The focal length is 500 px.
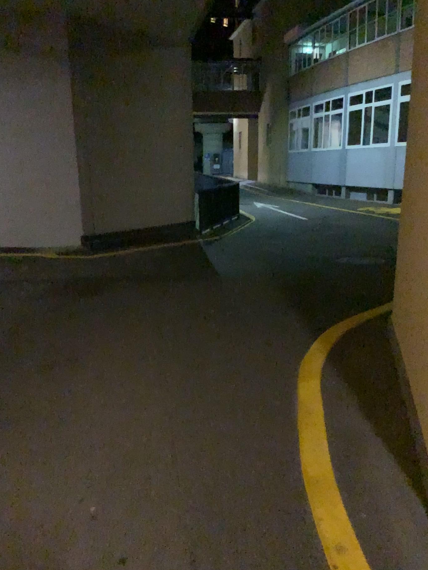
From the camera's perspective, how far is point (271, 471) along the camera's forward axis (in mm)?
2449

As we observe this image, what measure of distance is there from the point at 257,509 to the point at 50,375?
1.96 metres

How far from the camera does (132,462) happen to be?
8.30 ft

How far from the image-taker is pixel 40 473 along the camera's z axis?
7.98ft

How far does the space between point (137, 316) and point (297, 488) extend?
9.40ft

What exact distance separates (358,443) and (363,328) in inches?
77.9

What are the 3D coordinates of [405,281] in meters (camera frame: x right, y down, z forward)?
(1.37, -0.03, 3.57)

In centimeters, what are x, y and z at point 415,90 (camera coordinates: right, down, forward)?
(131, -127, 325)

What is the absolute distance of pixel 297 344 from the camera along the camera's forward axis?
4.12m

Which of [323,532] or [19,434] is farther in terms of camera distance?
[19,434]

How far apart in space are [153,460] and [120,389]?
867 millimetres

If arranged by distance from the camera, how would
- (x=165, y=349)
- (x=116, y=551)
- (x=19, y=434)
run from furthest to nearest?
1. (x=165, y=349)
2. (x=19, y=434)
3. (x=116, y=551)

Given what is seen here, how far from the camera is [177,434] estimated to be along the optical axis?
2.80m

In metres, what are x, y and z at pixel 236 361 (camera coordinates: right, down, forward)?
(0.17, 0.58, 3.81)

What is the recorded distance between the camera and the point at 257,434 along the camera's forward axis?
2.79 metres

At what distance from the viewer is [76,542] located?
2015 mm

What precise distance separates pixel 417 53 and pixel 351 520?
277 cm

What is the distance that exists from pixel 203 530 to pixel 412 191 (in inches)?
102

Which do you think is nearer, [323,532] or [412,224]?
[323,532]

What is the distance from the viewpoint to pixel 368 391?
3.24 m

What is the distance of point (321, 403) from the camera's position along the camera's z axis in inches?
122

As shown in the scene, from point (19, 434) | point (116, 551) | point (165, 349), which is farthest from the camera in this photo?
point (165, 349)

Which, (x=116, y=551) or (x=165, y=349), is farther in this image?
(x=165, y=349)
